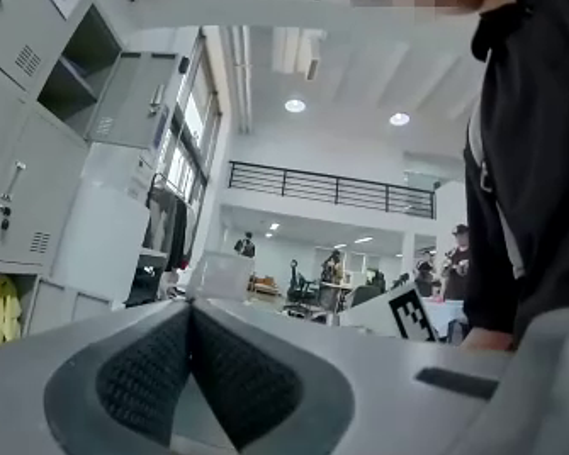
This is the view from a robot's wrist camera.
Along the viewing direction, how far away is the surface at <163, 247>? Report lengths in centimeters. Roughly 220.9 cm from the viewpoint.
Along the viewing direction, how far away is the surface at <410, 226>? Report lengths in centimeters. Roughly 655.7 cm from the viewpoint.
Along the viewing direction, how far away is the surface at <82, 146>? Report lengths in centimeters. Roughly 64.4 cm from the viewpoint.
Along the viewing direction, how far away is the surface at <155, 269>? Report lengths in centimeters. Roughly 187.0 cm from the viewpoint.
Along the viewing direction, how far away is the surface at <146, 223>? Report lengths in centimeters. Roughly 119.8 cm from the viewpoint.
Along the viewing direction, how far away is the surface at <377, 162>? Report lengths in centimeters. Roughly 660.3 cm from the viewpoint.
